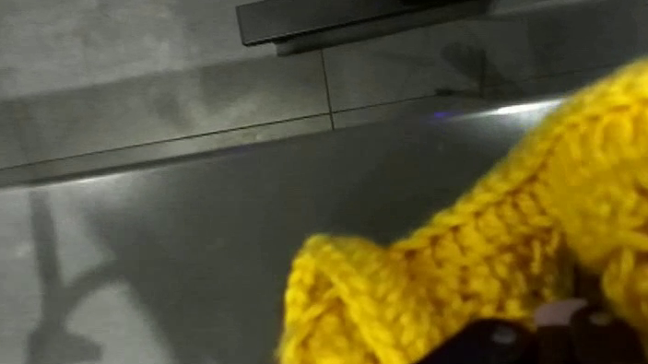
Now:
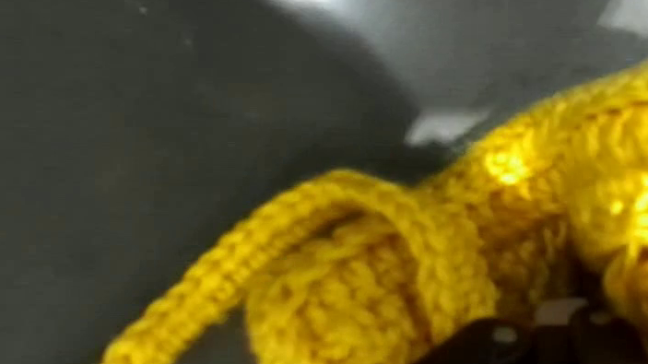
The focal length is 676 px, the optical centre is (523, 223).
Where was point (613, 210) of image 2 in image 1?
moved
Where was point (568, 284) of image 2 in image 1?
moved
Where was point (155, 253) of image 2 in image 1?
out of view
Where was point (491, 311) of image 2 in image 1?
moved
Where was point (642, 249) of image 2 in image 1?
moved
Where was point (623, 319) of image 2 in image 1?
on the gripper
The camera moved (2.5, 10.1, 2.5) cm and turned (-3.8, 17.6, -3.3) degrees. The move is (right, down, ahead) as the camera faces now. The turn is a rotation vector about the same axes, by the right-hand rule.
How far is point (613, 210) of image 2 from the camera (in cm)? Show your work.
Same point in image 1: it moved, so can't triangulate
Depth ≈ 12.8 cm
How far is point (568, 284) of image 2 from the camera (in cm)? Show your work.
Same point in image 1: it moved, so can't triangulate
Depth ≈ 14.7 cm
